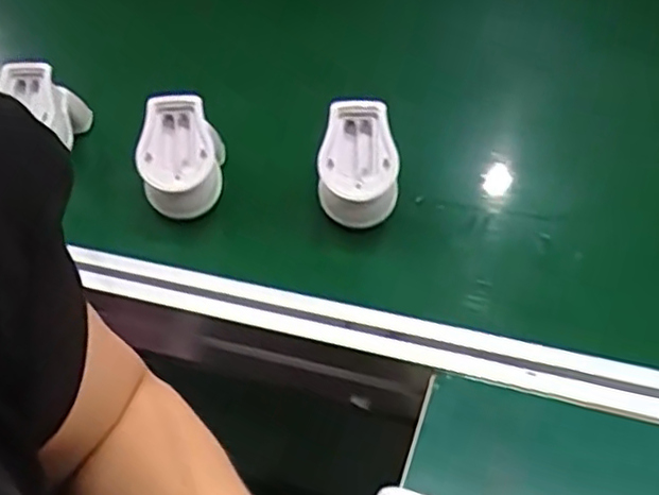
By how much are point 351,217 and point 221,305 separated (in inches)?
4.87

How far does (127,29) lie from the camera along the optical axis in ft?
4.215

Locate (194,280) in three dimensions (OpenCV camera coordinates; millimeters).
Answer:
(-103, 25, 534)

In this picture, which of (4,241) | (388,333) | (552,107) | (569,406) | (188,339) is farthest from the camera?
(552,107)

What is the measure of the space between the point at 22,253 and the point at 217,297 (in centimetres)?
25.7

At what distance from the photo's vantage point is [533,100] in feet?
3.964

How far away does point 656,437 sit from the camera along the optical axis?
426 millimetres

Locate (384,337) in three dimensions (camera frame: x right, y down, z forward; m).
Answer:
(0.038, 0.062, 0.487)

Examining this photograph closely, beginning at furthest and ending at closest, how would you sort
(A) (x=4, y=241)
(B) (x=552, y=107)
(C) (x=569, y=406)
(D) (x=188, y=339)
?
(B) (x=552, y=107) > (D) (x=188, y=339) > (C) (x=569, y=406) > (A) (x=4, y=241)

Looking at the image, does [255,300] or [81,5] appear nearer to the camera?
[255,300]

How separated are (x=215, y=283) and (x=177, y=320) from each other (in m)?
0.040

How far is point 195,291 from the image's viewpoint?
523 mm

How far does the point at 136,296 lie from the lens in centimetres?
52.8

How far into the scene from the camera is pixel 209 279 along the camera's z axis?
0.534 m

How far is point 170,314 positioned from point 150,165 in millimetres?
125

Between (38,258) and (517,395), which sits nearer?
(38,258)

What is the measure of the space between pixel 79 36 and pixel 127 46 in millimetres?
101

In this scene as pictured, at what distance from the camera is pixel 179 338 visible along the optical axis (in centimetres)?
54.2

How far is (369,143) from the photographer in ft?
1.840

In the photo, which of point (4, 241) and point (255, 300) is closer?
point (4, 241)

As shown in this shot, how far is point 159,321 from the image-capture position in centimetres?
53.8

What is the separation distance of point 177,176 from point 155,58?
2.598 feet

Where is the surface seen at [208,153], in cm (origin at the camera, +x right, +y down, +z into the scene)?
(-9.8, -7.6, 56.8)
